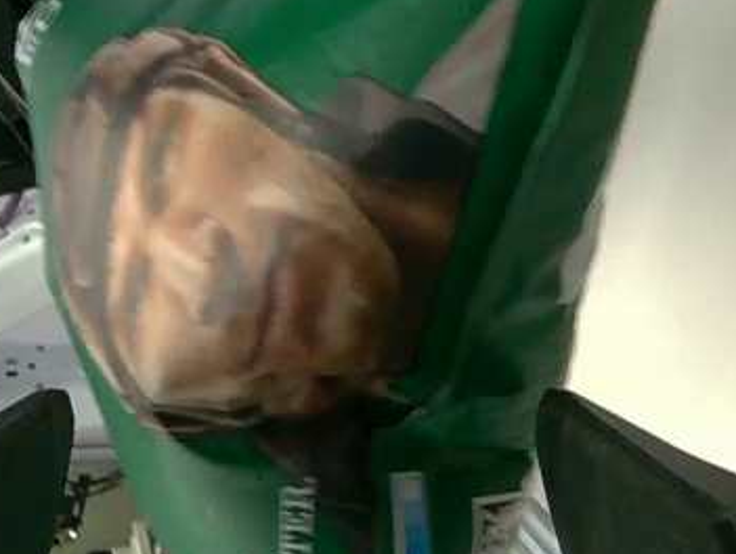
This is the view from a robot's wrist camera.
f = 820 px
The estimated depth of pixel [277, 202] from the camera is 12 cm.
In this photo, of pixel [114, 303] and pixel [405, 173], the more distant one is pixel [114, 303].
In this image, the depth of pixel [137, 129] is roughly 14 cm.
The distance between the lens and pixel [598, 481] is 12 cm.
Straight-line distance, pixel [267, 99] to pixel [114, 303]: 5 cm.
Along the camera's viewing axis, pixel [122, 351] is 14 cm out.
